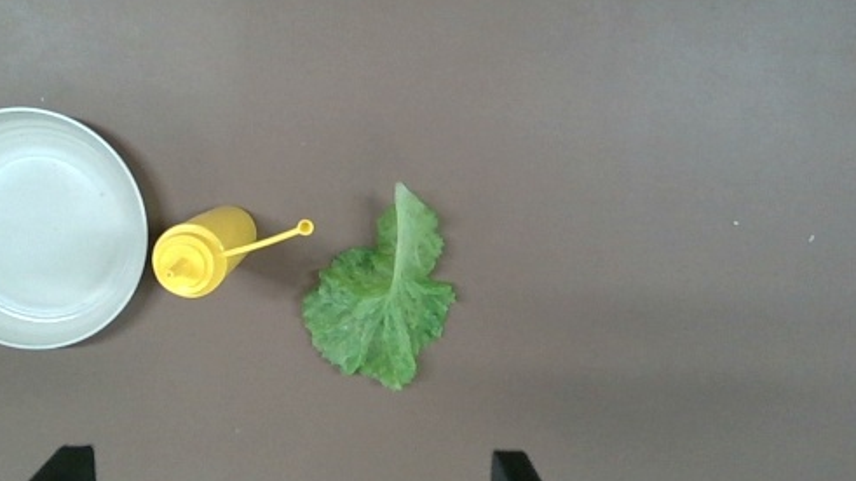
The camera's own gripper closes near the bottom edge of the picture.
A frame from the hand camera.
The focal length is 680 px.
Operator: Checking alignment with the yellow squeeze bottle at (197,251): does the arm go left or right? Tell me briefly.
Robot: Easy: left.
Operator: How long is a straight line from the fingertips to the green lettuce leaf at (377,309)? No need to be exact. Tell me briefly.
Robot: 383 mm.
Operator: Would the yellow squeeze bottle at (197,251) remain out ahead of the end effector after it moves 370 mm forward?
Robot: No
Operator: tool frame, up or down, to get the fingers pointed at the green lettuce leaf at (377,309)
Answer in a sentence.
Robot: Move down.
